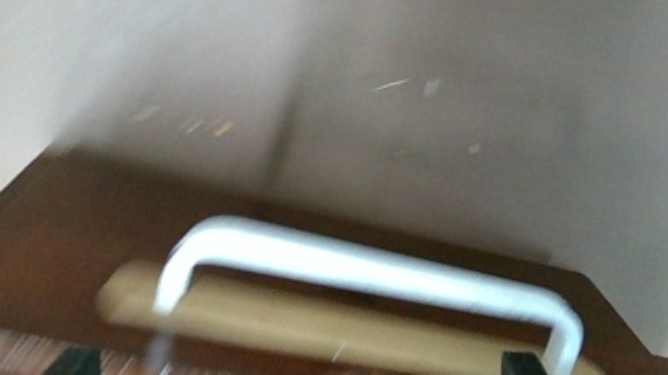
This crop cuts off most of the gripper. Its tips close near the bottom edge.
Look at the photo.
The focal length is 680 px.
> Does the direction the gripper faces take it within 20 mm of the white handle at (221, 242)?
no
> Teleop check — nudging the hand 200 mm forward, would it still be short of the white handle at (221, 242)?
no
